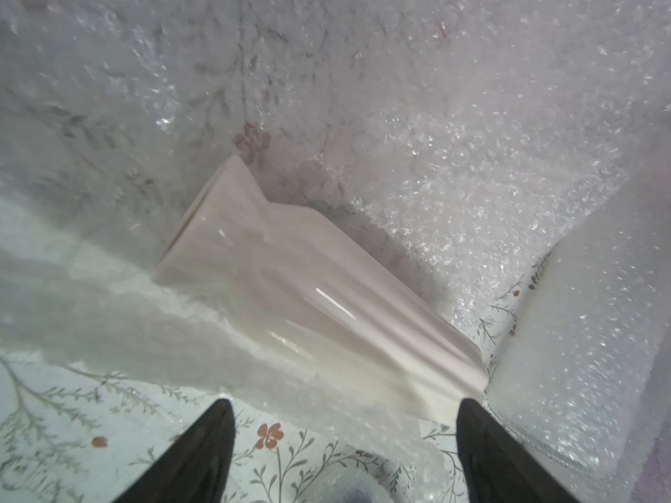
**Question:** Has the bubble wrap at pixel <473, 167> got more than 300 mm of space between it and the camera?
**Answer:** nope

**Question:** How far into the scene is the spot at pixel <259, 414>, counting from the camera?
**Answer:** 179 mm

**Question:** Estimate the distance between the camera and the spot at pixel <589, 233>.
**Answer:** 223 mm

